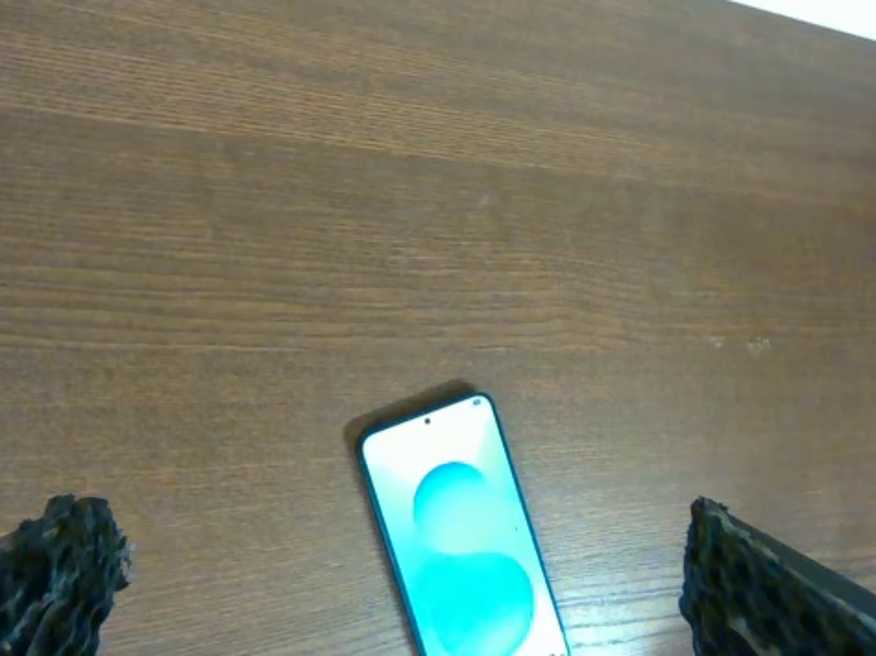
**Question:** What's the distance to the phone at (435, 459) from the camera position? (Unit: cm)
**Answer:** 29.8 cm

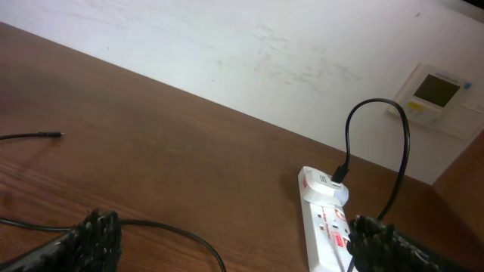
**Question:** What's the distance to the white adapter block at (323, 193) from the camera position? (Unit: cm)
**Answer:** 35.9 cm

